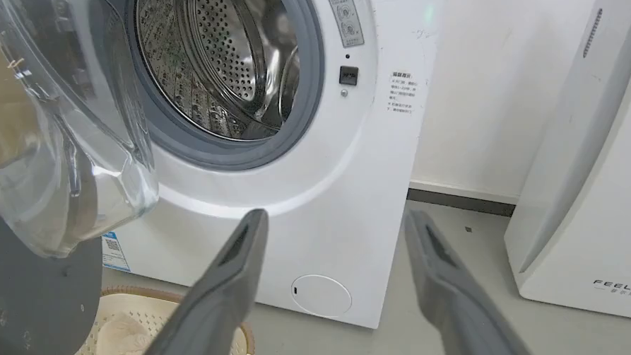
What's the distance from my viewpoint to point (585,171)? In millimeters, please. Close to 580 millimeters.
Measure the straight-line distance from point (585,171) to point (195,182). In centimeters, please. ~66.5 centimeters
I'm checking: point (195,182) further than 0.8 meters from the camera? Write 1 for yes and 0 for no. 0
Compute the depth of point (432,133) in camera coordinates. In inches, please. Its depth is about 36.3 inches.
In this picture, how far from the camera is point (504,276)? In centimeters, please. Looks like 79.3 centimeters.
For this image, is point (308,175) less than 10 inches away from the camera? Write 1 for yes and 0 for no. 0
